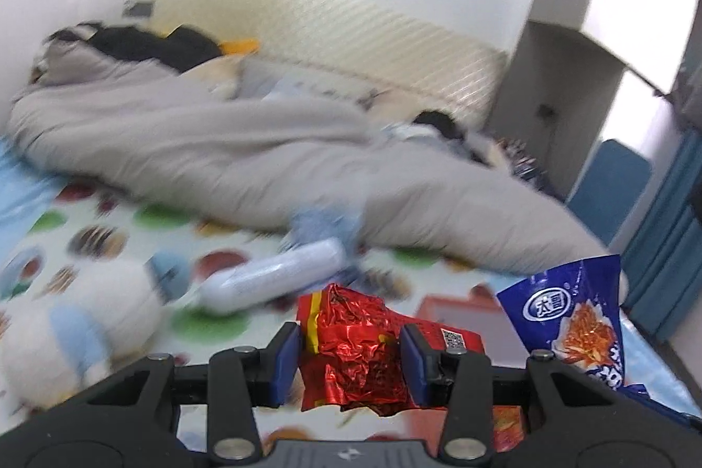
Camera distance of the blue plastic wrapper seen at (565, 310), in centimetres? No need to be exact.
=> 19
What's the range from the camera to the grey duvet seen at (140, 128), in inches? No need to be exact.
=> 24
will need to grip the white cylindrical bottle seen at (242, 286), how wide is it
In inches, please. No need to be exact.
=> 2
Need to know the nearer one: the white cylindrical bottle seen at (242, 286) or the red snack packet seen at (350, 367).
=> red snack packet
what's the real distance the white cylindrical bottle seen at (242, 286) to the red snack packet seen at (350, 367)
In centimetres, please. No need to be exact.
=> 40
